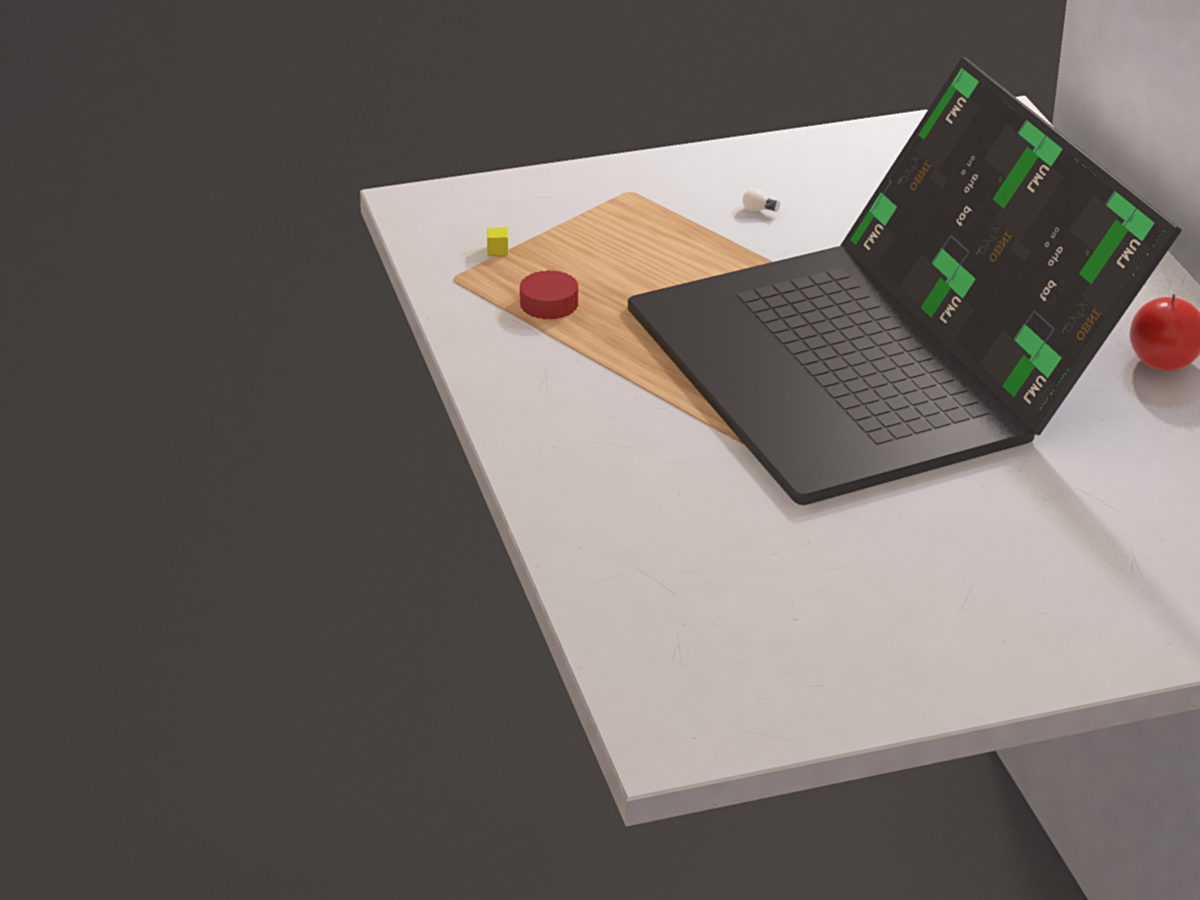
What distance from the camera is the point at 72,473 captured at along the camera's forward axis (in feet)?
12.131

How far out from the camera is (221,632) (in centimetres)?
340.2

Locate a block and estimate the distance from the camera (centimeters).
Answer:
(497,241), 241.7 centimeters

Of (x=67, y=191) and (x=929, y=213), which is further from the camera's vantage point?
(x=67, y=191)

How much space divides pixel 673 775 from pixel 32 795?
152.2 centimetres

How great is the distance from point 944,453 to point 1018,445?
7.2cm

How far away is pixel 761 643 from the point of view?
6.426 ft

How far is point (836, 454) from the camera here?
7.021 ft

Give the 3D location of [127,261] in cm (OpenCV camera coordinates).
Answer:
(-77.9, -31.1, 418.2)

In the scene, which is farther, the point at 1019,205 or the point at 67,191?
the point at 67,191

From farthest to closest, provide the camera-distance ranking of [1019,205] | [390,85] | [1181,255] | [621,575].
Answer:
[390,85], [1181,255], [1019,205], [621,575]

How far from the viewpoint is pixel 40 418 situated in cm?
381.2

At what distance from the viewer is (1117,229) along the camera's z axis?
2.154m

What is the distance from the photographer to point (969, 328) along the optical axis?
2258mm

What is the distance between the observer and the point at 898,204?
93.41 inches

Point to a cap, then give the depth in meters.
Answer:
(549, 294), 2.332 meters

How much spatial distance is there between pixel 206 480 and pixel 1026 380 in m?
1.768

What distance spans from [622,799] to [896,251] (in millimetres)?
733

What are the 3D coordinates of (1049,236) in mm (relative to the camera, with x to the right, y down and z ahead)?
(392, -186, 2213)
